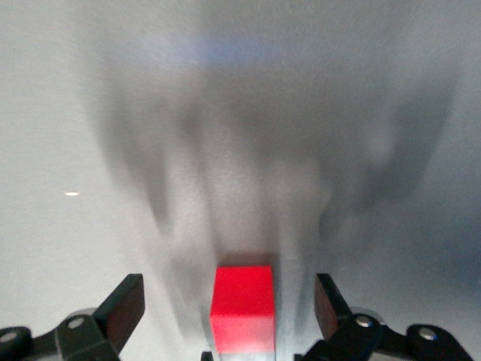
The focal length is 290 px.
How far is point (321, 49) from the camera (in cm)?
11.6
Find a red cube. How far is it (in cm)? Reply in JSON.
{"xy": [243, 310], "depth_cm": 15.1}
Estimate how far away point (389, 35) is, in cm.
11.3
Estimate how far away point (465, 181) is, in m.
0.147
